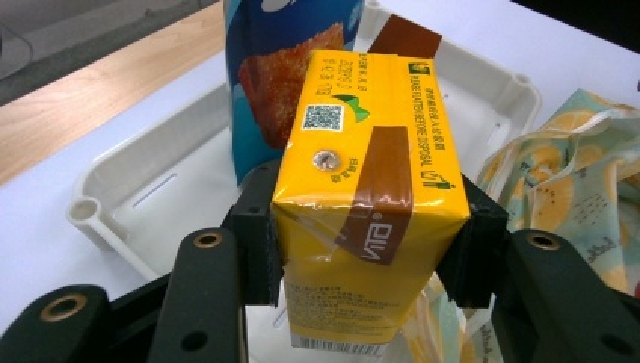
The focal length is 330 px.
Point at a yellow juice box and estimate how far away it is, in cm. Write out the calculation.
Pixel: (370, 207)
Edge pixels: (274, 193), (468, 214)
Apparent size = √((468 - 274)² + (214 - 193)²) = 195 px
Actual size ≈ 4.3 cm
Depth = focal length × actual size / apparent size = 330 × 4.3 / 195 = 7.3 cm
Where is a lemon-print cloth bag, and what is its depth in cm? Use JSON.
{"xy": [560, 177], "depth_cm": 18.5}
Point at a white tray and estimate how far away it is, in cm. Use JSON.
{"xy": [156, 192], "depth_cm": 22.1}
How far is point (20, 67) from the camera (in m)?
1.170
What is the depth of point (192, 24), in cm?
36.5
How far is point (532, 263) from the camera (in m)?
0.063
